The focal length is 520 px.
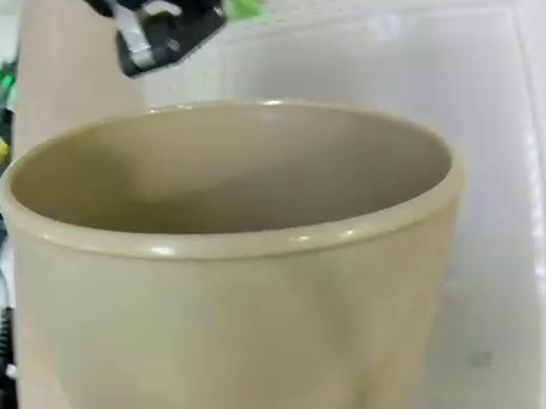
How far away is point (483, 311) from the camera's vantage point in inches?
10.68

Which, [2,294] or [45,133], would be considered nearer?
[45,133]

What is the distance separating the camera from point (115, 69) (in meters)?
0.386

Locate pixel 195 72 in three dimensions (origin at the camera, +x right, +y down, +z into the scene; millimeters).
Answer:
(-53, -94, 359)

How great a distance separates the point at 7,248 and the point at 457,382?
1.786 feet

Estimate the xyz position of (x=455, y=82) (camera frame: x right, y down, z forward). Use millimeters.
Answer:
(109, -75, 296)

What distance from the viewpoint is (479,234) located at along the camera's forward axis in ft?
0.914

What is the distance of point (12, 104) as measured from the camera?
1.975 feet

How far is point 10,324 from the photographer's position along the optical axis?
53.2 centimetres

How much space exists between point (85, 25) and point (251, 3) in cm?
20.0

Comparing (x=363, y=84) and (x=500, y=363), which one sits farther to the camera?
(x=363, y=84)

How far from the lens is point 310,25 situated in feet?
1.066

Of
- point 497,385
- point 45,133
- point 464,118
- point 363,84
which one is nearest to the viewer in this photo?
point 497,385

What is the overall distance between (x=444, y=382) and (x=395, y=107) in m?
0.162

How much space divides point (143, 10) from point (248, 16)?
92mm

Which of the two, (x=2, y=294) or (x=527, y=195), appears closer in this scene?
(x=527, y=195)

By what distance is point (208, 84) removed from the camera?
0.354 metres

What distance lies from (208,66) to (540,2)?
221 mm

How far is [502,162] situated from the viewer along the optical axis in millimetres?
280

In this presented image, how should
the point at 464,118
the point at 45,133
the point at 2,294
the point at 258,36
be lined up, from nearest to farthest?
the point at 464,118 < the point at 258,36 < the point at 45,133 < the point at 2,294

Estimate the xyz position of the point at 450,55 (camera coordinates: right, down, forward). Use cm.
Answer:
(10.7, -9.3, 29.9)

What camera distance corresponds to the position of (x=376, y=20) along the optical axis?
313 mm

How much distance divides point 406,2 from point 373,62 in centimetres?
4.4
